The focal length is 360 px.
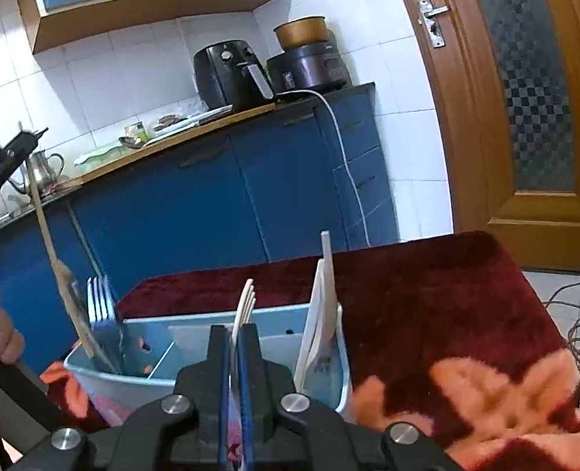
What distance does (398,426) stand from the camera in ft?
0.239

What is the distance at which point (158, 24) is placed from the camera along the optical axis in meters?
1.219

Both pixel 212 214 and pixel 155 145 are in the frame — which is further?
pixel 212 214

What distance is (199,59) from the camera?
45.28 inches

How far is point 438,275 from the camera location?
14.74 inches

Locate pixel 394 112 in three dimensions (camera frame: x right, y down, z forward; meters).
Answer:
(0.452, -0.506, 1.384)

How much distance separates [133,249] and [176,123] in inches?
17.32

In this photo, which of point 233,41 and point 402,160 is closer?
point 233,41

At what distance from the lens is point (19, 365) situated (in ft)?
0.468

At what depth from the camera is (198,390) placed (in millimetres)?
87

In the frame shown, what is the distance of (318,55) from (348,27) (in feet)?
0.762

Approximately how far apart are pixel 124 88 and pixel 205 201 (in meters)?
0.674

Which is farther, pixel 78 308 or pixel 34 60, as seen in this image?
pixel 34 60

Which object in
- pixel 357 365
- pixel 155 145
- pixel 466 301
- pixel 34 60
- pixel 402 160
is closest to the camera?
pixel 357 365

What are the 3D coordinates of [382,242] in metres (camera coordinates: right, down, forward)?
(0.412, 0.029, 1.540)

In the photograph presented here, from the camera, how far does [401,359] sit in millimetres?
279

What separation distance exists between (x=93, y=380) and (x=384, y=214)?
1.459 metres

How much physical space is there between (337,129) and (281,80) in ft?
1.095

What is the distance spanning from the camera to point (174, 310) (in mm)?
453

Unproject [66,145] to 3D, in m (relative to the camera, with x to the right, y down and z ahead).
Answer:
(-0.769, -0.327, 1.033)

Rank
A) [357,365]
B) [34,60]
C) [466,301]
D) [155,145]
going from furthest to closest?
[34,60] > [155,145] > [466,301] > [357,365]

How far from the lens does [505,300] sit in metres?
0.299

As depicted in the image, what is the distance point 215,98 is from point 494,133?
3.293 feet
